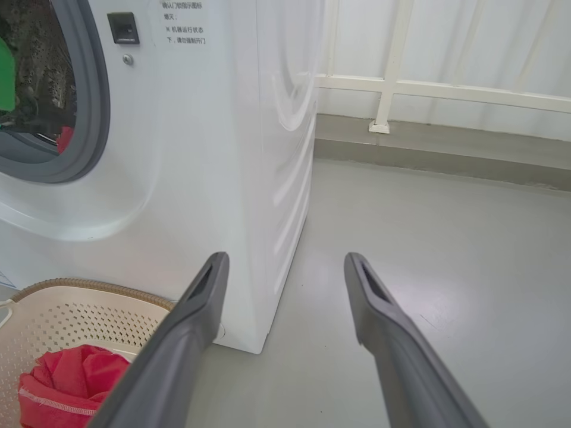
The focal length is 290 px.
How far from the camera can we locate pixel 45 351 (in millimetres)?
417

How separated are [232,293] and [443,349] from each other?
38.2 centimetres

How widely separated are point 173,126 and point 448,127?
116.2 cm

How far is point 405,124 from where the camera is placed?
112.9 cm

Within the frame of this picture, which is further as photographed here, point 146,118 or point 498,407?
point 498,407

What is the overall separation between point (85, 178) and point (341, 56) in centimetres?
92.6

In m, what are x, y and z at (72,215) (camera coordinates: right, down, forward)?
(-0.279, 0.002, 0.365)

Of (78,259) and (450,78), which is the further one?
(450,78)

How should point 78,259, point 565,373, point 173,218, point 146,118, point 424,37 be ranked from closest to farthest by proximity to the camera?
1. point 146,118
2. point 173,218
3. point 78,259
4. point 565,373
5. point 424,37

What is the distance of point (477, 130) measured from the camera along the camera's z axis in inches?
43.13

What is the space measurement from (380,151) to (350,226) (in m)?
0.375

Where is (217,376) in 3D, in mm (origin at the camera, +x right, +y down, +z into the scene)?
(-106, 251, 443)

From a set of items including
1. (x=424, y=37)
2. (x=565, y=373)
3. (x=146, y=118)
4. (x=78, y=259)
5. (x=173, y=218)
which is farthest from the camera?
(x=424, y=37)

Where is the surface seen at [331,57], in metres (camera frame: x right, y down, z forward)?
(0.148, -0.516, 0.953)

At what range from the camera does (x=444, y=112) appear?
3.593ft

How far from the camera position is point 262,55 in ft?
0.743

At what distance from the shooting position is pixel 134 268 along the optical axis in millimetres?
371

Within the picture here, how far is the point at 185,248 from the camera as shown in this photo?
0.317m

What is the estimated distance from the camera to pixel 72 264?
0.411 metres

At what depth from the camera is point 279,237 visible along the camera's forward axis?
1.417ft

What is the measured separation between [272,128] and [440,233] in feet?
1.983

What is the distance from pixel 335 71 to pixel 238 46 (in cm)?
92.9
